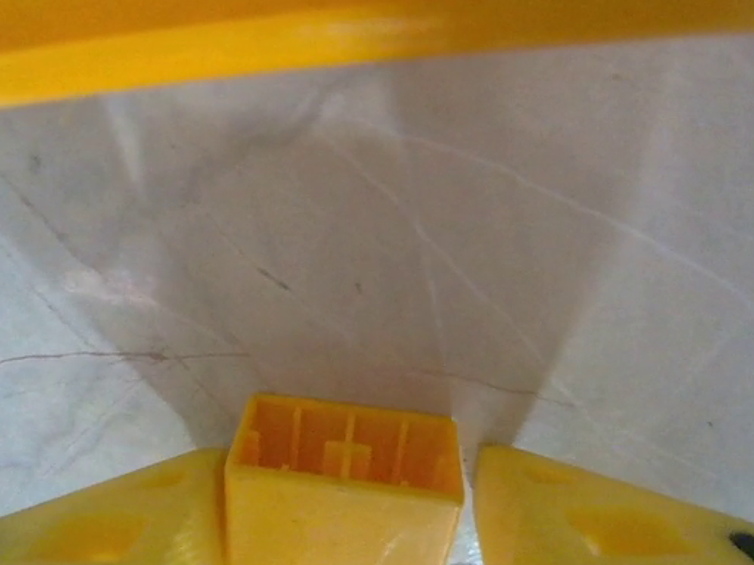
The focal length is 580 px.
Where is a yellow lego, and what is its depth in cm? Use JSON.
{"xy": [340, 494], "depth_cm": 7.6}
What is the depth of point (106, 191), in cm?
7.5
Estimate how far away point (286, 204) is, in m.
0.074
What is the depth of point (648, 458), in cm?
8.8
